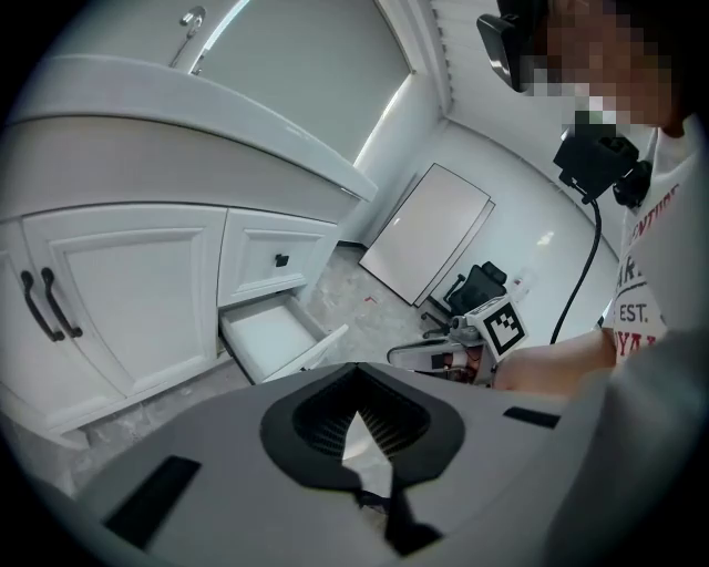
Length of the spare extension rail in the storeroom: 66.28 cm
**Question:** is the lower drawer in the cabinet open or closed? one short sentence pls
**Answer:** The lower drawer is open.

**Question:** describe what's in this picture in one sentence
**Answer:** A fisheye view of a room with a white cabinet and counter on the left, boards leaning on the far wall near an office chair, and a person in a printed white shirt on the right.

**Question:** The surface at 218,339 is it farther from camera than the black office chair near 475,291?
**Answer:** No

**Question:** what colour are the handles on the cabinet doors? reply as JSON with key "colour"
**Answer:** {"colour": "black"}

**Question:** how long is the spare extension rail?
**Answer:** 66.28 cm

